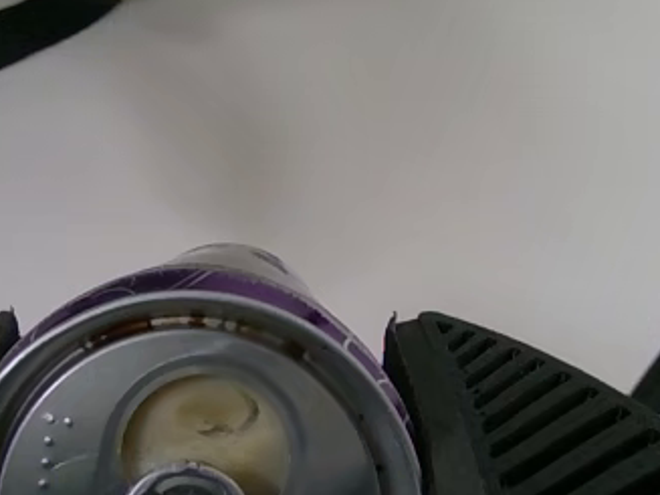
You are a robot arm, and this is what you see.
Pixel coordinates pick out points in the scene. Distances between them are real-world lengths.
Straight-line distance, the spot at pixel <467, 291> to the spot at pixel <610, 225>: 0.083 metres.
The spot at pixel <467, 291> sits 0.378 metres from the camera.
The spot at pixel <317, 221> has a depth from the camera of 0.367 metres.
Seen from the camera, the spot at pixel <271, 211> lies at a depth of 0.363 metres.
The camera is separated from the spot at pixel <600, 158> by 0.407 metres.
A straight line from the spot at pixel <15, 132> to the spot at pixel <271, 211> would be 0.119 metres long.
